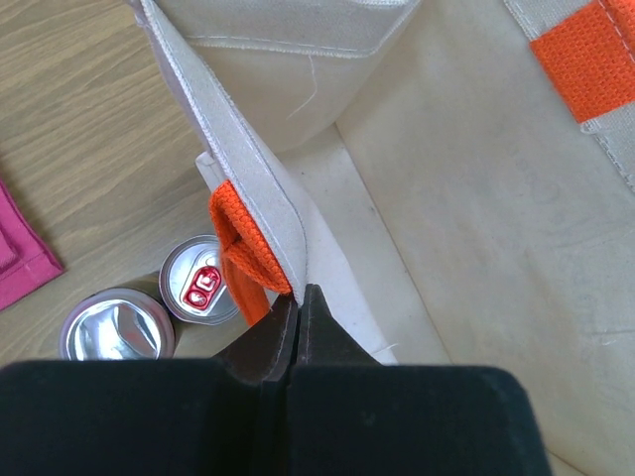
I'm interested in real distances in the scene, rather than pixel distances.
line length the spot at pixel (541, 84) to the spot at pixel (16, 196):
384 millimetres
distance the spot at pixel (474, 361) to the spot at pixel (114, 328):
291 millimetres
closest between the spot at pixel (474, 361) and the spot at pixel (541, 84):
the spot at pixel (541, 84)
the spot at pixel (16, 196) minus the spot at pixel (496, 140) depth:
101 millimetres
